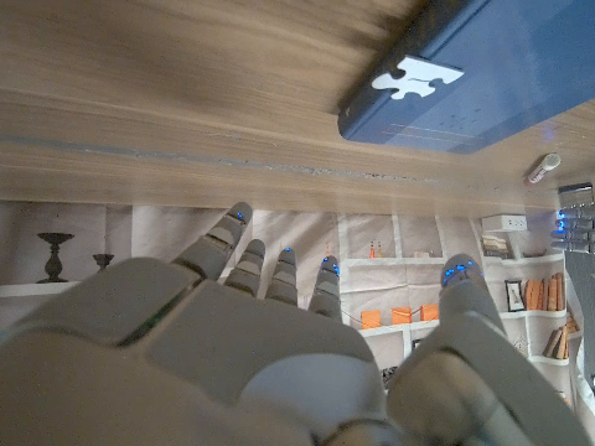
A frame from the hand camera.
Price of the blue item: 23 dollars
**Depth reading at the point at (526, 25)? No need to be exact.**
134 millimetres

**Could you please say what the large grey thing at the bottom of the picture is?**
It is a robotic hand with its fingers pointing upward in the picture.

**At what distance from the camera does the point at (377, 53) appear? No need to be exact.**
183 millimetres

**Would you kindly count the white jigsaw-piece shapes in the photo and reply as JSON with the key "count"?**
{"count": 1}

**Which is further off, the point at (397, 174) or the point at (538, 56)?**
The point at (397, 174)

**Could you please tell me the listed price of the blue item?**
23 dollars

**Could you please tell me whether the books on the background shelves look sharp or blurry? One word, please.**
Blurry

